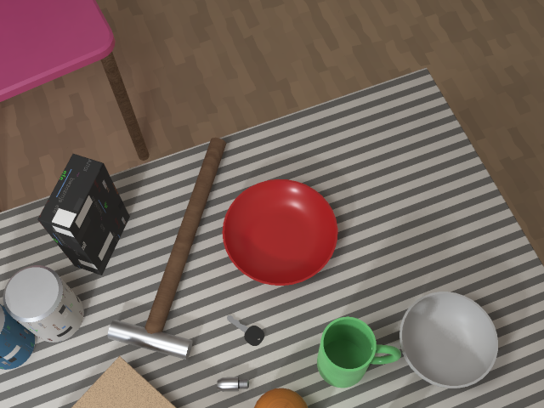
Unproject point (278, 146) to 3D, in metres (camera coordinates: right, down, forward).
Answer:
(0.010, -0.088, 1.067)

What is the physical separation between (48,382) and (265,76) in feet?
3.778

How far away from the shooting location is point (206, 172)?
1021 mm

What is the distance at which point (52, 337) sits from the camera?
0.918 m

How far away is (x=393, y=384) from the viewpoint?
2.996 feet

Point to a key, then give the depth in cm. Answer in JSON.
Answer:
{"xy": [249, 331], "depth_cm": 94.2}

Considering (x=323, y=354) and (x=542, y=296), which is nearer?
(x=323, y=354)

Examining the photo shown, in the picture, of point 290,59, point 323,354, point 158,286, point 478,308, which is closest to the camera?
point 323,354

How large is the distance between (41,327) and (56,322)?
1.9cm

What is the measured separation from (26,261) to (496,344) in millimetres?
656

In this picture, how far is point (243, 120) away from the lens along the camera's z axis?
1815 millimetres

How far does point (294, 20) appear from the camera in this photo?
1.951m

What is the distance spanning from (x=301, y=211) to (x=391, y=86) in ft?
0.877

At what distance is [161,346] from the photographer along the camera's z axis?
0.914m

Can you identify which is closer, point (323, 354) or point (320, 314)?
point (323, 354)

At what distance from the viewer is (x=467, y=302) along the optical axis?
3.014ft

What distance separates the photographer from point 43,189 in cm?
173.7

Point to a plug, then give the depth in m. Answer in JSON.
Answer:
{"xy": [232, 384], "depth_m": 0.898}

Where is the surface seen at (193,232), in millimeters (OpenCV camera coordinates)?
(-112, 41, 987)
